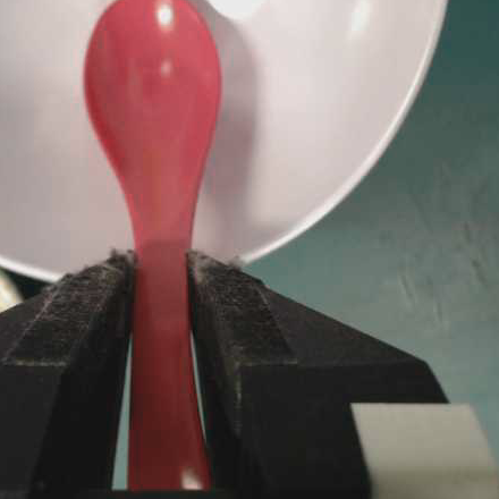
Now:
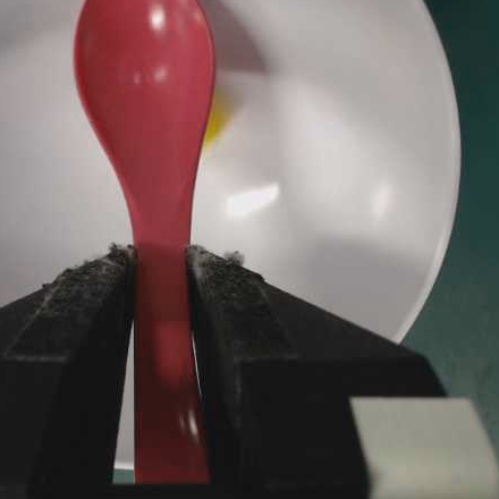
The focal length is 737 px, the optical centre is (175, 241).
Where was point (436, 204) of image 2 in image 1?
out of view
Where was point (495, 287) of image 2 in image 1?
[497, 92]
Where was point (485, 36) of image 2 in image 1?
out of view
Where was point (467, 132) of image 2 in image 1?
out of view
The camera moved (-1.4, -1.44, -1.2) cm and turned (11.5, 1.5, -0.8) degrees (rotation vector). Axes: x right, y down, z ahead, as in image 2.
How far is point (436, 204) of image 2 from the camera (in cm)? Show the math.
Same point in image 1: out of view, so can't triangulate
Depth by eye ≈ 20.1 cm
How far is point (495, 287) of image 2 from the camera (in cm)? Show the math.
Same point in image 1: (497, 92)
Lens distortion: small
Corrected for the turn = (497, 92) rotated by (-11.5, -1.5, 0.8) degrees = (469, 247)
Parallax in y = 247 - 287 = -40 px
Pixels from centre = 247 - 241 = 6 px
Depth = (focal length * move down - pixels from centre * move ahead) / parallax = (737 * (-1.44) - 6 * (-1.2)) / (-40) = (-1061.28 - (-7.2)) / (-40) = -1054.08 / (-40) = 26.4 cm
